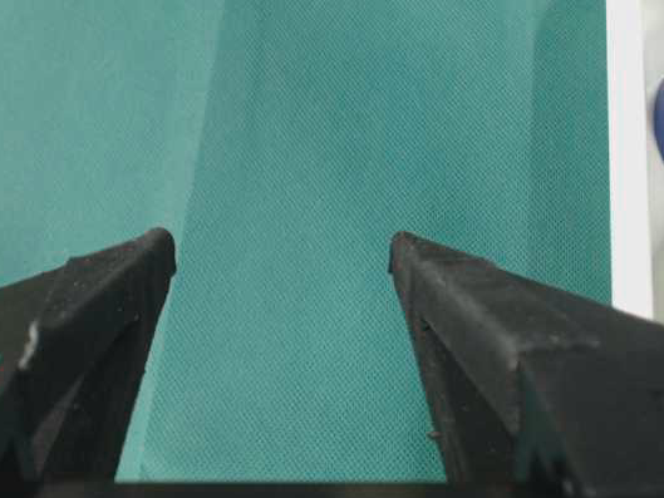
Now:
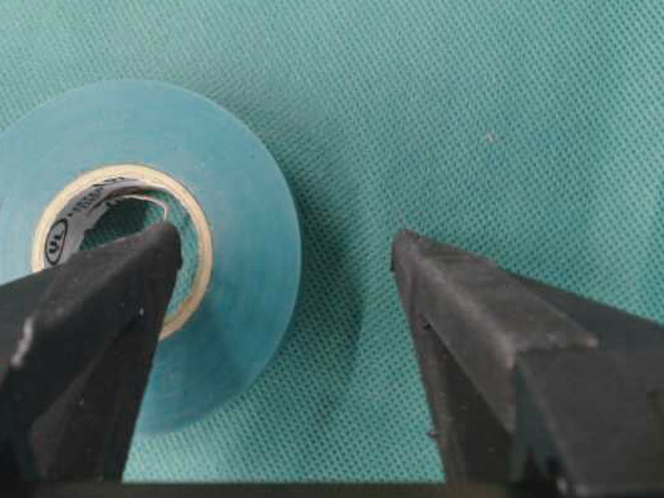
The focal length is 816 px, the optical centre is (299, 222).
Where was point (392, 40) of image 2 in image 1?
[3, 194]
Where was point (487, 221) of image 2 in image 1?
hidden
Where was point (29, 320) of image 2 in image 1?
on the gripper
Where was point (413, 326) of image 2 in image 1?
on the gripper
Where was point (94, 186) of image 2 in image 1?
out of view
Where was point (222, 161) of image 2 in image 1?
out of view
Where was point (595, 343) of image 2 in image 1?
on the gripper
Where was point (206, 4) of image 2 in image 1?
out of view
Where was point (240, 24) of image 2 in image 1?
out of view
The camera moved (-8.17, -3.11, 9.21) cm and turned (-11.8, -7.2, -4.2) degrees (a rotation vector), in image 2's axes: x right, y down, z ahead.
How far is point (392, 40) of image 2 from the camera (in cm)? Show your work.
Same point in image 1: (3, 194)
Lens distortion: small
Without the rotation = (3, 194) rotated by (11.8, 7.2, 4.2) degrees = (117, 8)
Disparity in x = 117 - 392 = -275 px
Pixels from centre = 117 - 299 = -182 px
Depth = (focal length * move right - pixels from centre * move ahead) / disparity = (816 * (-8.17) - (-182) * 9.21) / (-275) = (-6666.72 - (-1676.22)) / (-275) = -4990.5 / (-275) = 18.1 cm
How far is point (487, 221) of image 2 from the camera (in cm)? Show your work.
Same point in image 1: hidden, so can't triangulate
Depth: about 17.5 cm
